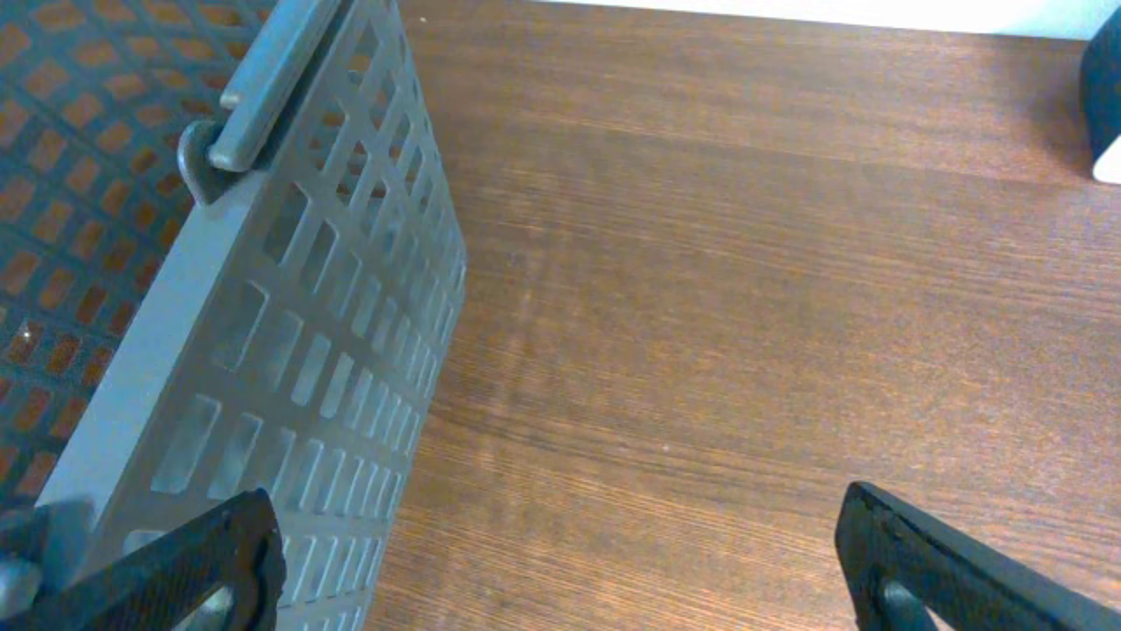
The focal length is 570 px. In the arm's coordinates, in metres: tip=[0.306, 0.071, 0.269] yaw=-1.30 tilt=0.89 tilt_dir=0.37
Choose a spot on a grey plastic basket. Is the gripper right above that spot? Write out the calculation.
Grey plastic basket: at (267, 388)
Where the gripper would land: (616, 562)
Gap right in the image ≈ -0.106 m
Gap up in the image ≈ 0.047 m
Image right, in the arm's axes = (cos(yaw), sin(yaw)) = (cos(-1.30), sin(-1.30)) = (0.267, -0.964)
Image up, in the arm's axes = (-sin(yaw), cos(yaw)) = (0.964, 0.267)
Move = gap right · image right + gap up · image up = -0.106 · (0.267, -0.964) + 0.047 · (0.964, 0.267) = (0.017, 0.115) m
New position = tip + move = (0.306, 0.071) + (0.017, 0.115) = (0.323, 0.186) m
Distance to move = √(0.017² + 0.115²) = 0.116 m
Lined up (within 0.02 m)? 0.116 ≥ 0.02, so no
